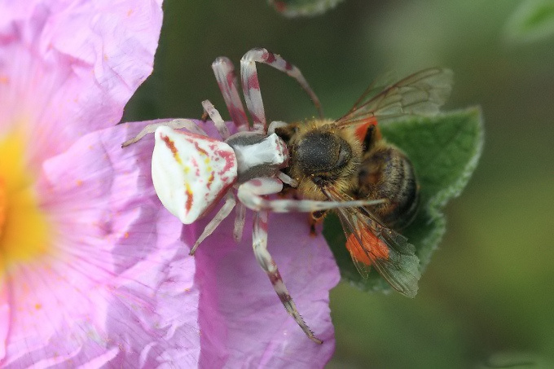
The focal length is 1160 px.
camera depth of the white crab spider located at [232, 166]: 7.9 cm.
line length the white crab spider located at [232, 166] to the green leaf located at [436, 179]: 1.7 cm.
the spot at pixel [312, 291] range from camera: 8.1 cm.
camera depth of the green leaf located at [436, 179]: 8.7 cm.
